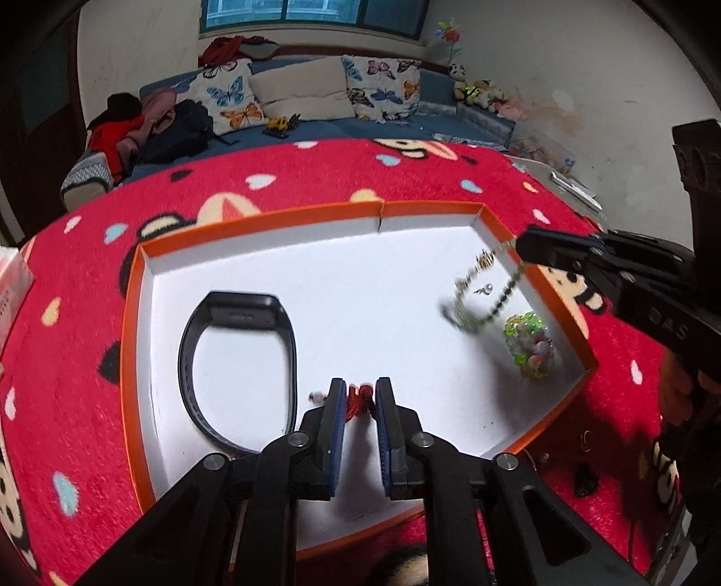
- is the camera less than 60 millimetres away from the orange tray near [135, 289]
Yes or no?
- no
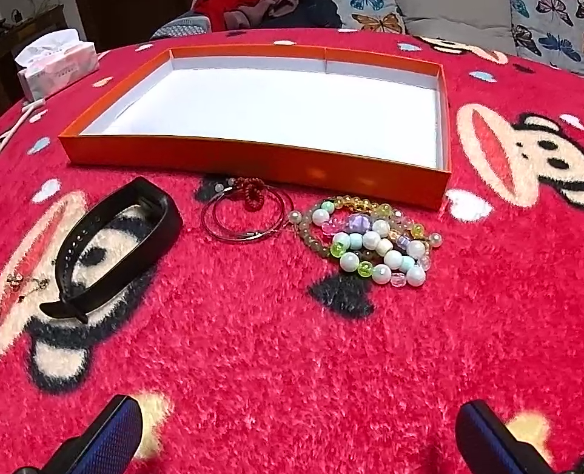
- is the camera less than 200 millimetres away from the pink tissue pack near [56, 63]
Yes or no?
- no
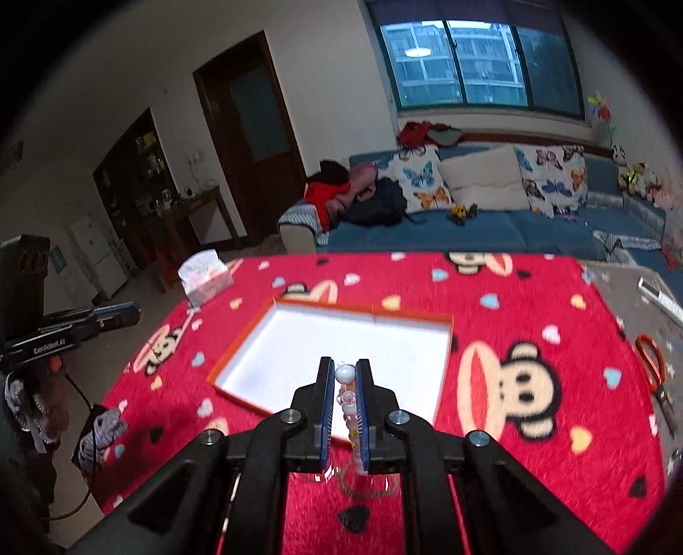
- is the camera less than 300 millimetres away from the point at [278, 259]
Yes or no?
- no
